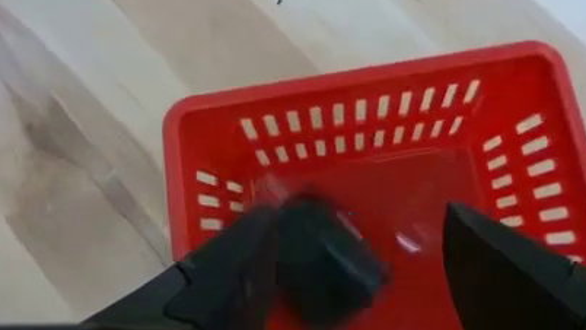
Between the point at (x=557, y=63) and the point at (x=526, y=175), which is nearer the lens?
the point at (x=557, y=63)
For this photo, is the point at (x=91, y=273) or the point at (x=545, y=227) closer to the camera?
the point at (x=545, y=227)
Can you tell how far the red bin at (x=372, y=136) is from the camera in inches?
6.4 inches
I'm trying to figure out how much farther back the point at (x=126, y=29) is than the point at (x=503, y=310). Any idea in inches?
5.0 inches
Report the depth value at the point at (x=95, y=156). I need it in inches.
7.7 inches
